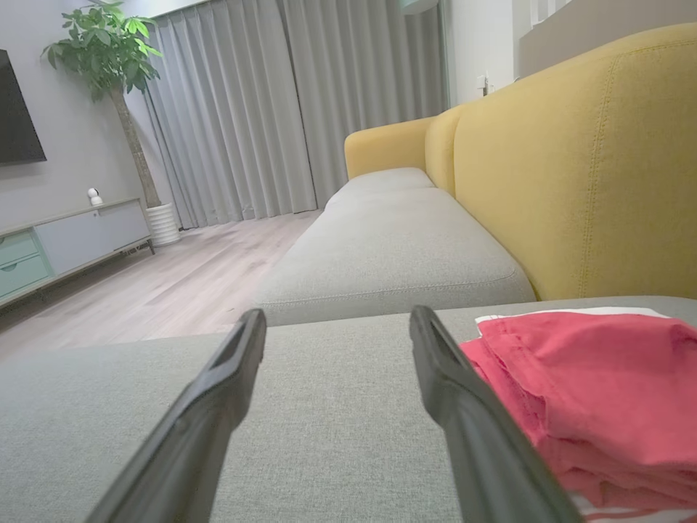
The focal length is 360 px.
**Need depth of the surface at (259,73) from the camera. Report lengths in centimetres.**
357 centimetres

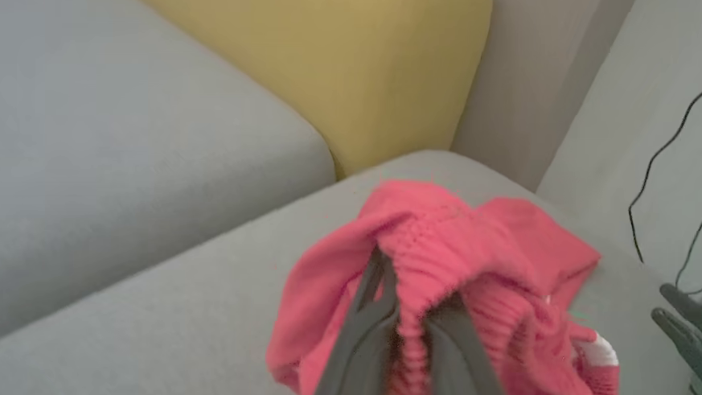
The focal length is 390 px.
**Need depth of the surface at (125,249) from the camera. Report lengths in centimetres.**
55 centimetres

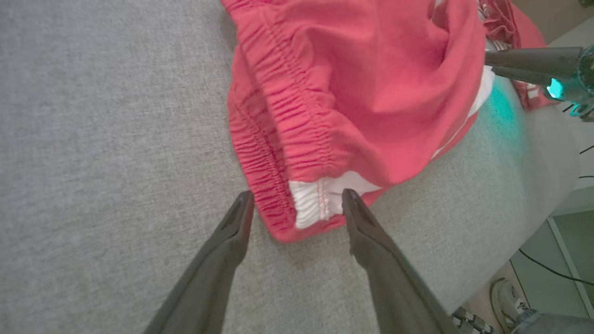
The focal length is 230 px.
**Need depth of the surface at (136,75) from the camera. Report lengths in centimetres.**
11 centimetres

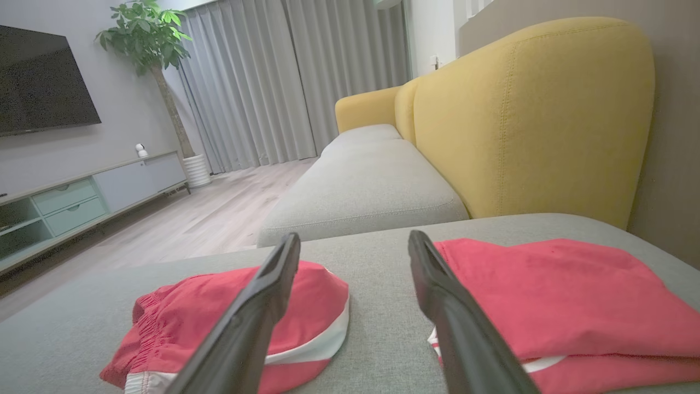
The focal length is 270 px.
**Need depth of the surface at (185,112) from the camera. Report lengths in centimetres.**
357 centimetres

